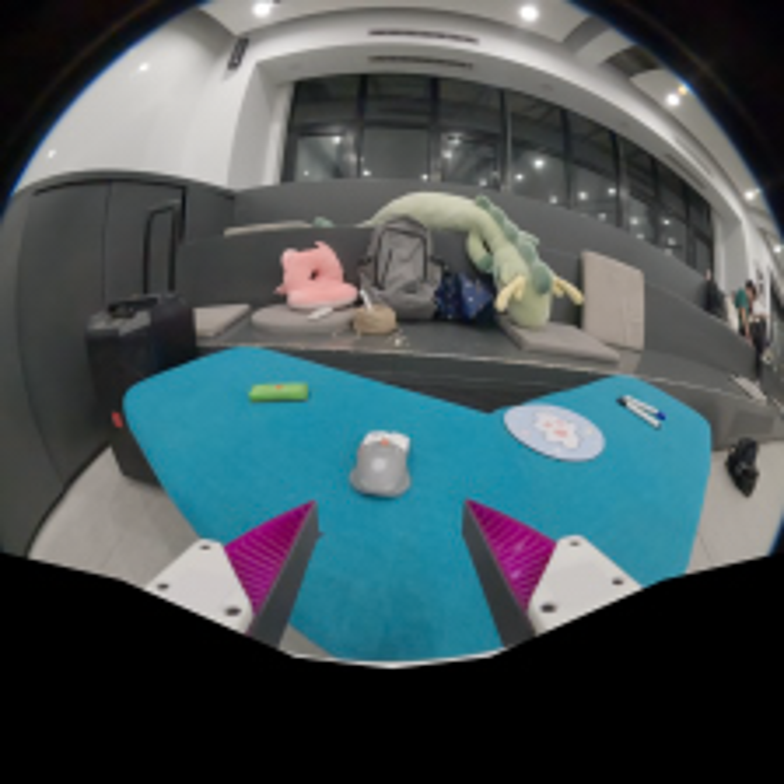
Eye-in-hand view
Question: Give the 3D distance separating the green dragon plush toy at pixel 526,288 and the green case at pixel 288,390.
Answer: 36.2 in

